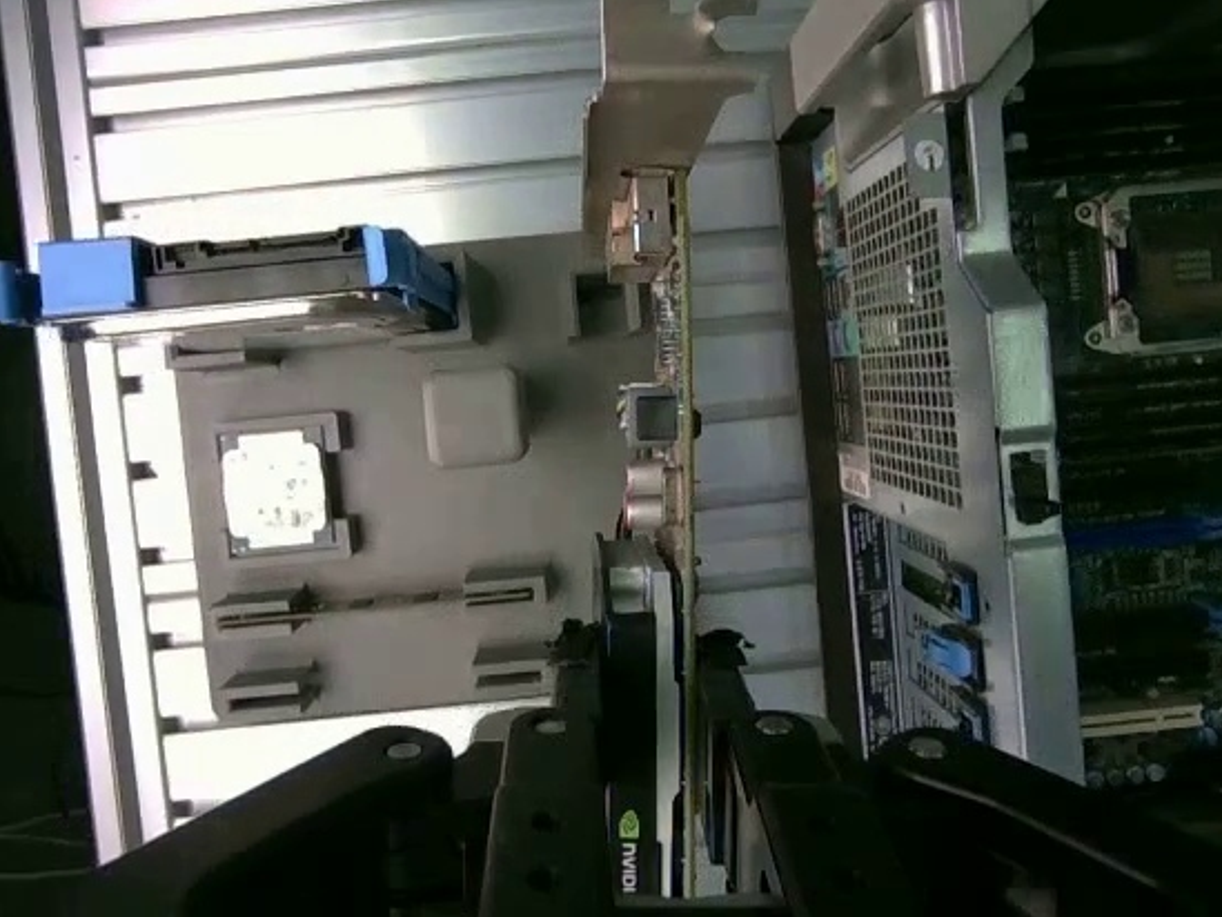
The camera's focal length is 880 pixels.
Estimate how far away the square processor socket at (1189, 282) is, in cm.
39.0
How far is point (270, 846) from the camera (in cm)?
8.2
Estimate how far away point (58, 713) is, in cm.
125.7
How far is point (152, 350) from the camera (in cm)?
40.1
